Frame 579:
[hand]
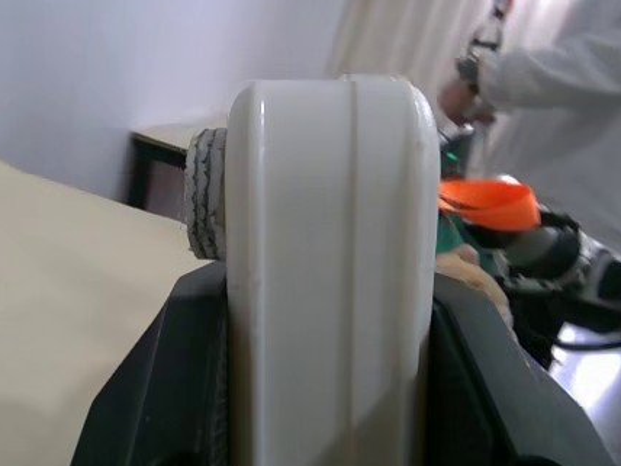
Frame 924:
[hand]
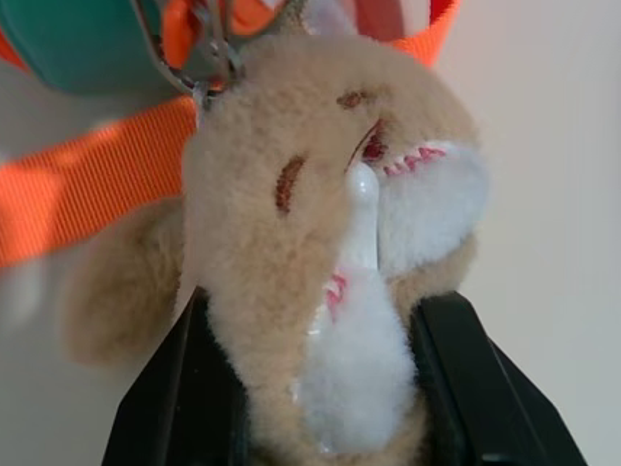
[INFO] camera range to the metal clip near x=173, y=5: 7.3 cm.
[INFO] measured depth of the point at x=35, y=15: 9.3 cm.
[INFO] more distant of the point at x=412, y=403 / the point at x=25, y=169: The point at x=25, y=169.
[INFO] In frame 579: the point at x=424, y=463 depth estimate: 7.5 cm.
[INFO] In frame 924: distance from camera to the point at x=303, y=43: 8.4 cm.
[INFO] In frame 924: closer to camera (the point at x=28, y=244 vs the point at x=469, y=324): The point at x=469, y=324.
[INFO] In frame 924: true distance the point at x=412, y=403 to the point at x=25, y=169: 10.1 cm.
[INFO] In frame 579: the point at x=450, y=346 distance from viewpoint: 7.0 cm.
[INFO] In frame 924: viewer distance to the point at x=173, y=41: 7.7 cm.
